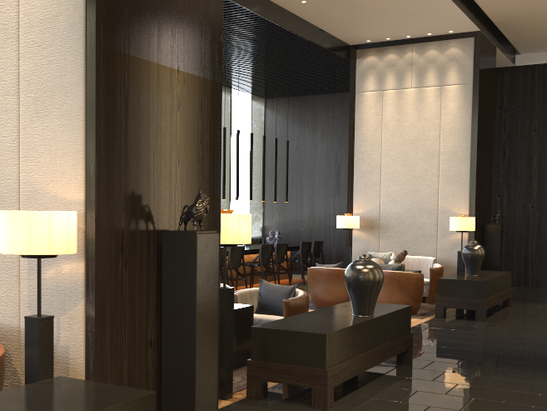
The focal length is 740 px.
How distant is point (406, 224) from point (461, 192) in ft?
3.32

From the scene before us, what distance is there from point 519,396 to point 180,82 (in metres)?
3.35

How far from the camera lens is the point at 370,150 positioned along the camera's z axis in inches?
494

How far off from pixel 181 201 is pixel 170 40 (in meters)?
0.95

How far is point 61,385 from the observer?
328 cm

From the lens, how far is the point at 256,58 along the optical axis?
1263cm

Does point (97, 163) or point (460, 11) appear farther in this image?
point (460, 11)

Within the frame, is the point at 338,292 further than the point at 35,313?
Yes

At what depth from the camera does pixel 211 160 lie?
4786mm

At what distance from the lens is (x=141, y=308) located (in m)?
4.12

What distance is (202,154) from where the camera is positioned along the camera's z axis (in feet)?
15.4

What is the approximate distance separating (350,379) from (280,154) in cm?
1109

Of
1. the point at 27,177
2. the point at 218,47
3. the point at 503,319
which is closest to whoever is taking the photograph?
the point at 27,177

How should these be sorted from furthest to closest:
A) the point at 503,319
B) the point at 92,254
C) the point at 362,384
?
1. the point at 503,319
2. the point at 362,384
3. the point at 92,254

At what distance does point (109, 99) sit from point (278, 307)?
3.61 meters

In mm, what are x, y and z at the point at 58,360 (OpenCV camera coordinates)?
(-1171, 844, 3914)

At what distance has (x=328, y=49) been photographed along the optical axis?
1189cm

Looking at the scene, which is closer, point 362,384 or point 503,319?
point 362,384

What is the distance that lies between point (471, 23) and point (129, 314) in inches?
348

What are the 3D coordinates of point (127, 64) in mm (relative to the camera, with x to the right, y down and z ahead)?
(-794, -763, 4024)

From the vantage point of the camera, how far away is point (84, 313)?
3841 mm

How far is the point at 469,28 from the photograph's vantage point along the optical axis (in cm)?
1165

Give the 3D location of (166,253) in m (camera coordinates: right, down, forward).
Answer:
(-0.62, 0.27, 4.20)
